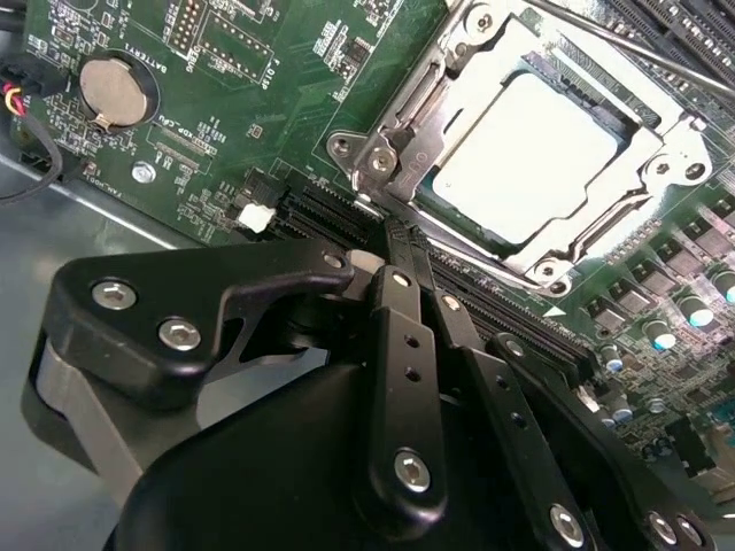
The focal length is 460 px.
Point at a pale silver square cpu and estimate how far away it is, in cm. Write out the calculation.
Location: (524, 156)
Edges: (480, 224), (574, 105)
Apparent size = √((574 − 480)² + (224 − 105)²) = 152 px
Real size ≈ 4.3 cm
Depth = focal length × real size / apparent size = 460 × 4.3 / 152 = 13.0 cm
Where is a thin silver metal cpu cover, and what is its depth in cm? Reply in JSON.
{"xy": [665, 148], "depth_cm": 13.0}
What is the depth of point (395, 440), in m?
0.066
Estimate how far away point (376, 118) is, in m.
0.138
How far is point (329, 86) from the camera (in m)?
0.134
